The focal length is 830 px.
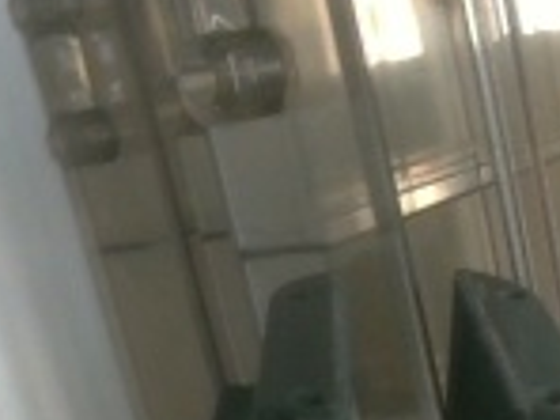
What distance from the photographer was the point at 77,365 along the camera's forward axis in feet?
0.588

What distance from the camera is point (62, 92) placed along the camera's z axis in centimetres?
16.7

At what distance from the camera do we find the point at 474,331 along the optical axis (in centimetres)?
9.0

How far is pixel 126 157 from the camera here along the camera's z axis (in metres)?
0.163

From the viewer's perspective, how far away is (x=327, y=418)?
0.241ft

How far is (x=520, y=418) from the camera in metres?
0.073

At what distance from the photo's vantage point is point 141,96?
149 millimetres

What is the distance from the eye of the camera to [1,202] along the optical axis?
17.1 cm

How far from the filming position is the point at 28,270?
0.174m
